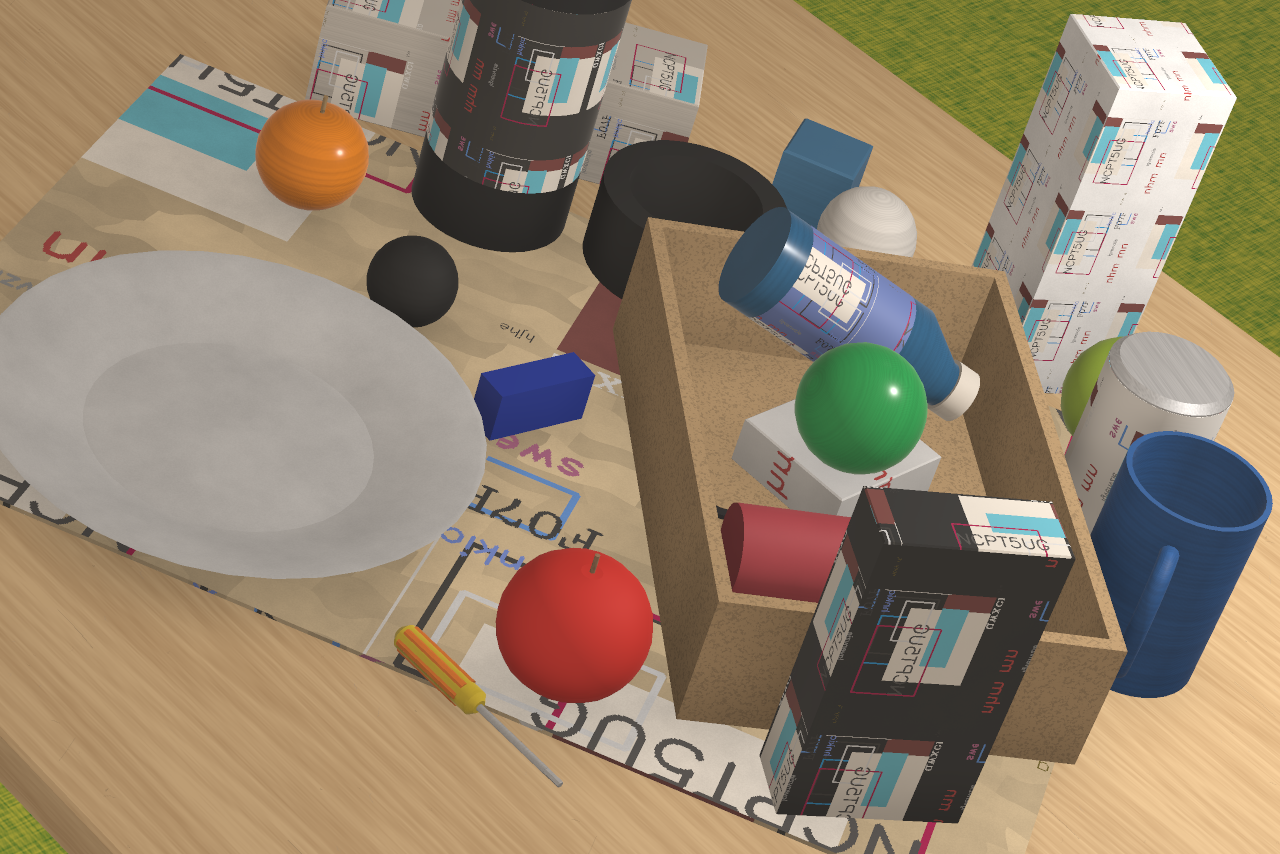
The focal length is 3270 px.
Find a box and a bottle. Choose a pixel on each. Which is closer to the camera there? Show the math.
Box: pixel (914, 654), depth ≈ 143.9 cm
Bottle: pixel (838, 305), depth ≈ 165.8 cm
Compare the depths: 143.9 < 165.8
Closer to the camera: box
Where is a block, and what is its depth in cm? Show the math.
Location: (819, 169)
Edges: (780, 160), (848, 188)
Size in pixels = √((848 - 780)² + (188 - 160)²) = 74 px
Actual size ≈ 4.2 cm
Depth = focal length × actual size / size in pixels = 3270 × 4.2 / 74 = 185.6 cm
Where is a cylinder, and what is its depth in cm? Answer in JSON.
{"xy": [780, 550], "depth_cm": 157.4}
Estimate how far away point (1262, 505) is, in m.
1.59
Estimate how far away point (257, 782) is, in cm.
142.6
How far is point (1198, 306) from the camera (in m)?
1.93
